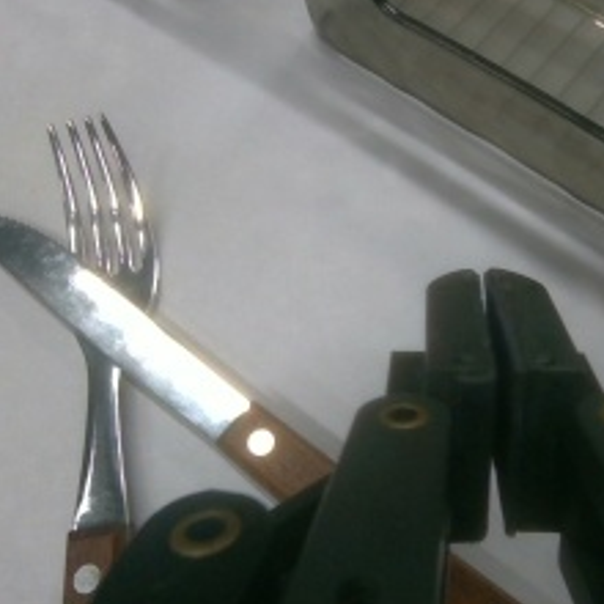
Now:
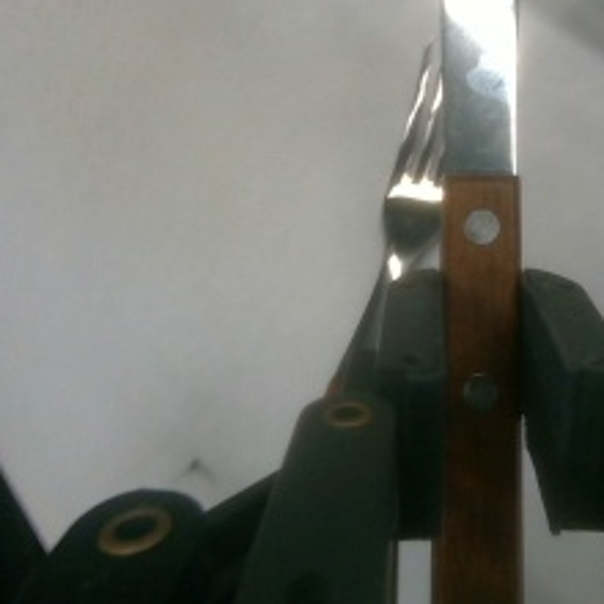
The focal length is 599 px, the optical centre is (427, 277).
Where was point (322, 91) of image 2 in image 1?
[2, 181]
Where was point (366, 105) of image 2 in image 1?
[54, 194]
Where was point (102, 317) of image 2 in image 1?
out of view
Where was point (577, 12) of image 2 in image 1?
[286, 72]
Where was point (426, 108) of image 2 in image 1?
[123, 191]
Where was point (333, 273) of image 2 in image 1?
[13, 400]
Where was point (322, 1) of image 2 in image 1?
[4, 74]
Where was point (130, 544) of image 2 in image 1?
on the gripper
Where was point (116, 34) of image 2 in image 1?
out of view
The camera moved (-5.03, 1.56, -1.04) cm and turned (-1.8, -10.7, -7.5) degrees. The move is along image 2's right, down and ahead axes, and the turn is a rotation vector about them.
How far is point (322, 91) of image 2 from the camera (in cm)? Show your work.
Same point in image 1: (2, 181)
Lens distortion: small
Corrected for the turn = (2, 181) rotated by (1.8, 10.7, 7.5) degrees = (165, 130)
Shift in x = 165 - 322 = -157 px
Pixels from centre = 165 - 427 = -262 px
Depth = (focal length * move right - pixels from centre * move ahead) / shift = (599 * (-5.03) - (-262) * (-1.04)) / (-157) = (-3012.97 - 272.48) / (-157) = -3285.45 / (-157) = 20.9 cm
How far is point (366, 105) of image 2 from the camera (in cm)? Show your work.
Same point in image 1: (54, 194)
Lens distortion: small
Corrected for the turn = (54, 194) rotated by (1.8, 10.7, 7.5) degrees = (206, 146)
Shift in x = 206 - 366 = -160 px
Pixels from centre = 206 - 427 = -221 px
Depth = (focal length * move right - pixels from centre * move ahead) / shift = (599 * (-5.03) - (-221) * (-1.04)) / (-160) = (-3012.97 - 229.84) / (-160) = -3242.81 / (-160) = 20.3 cm
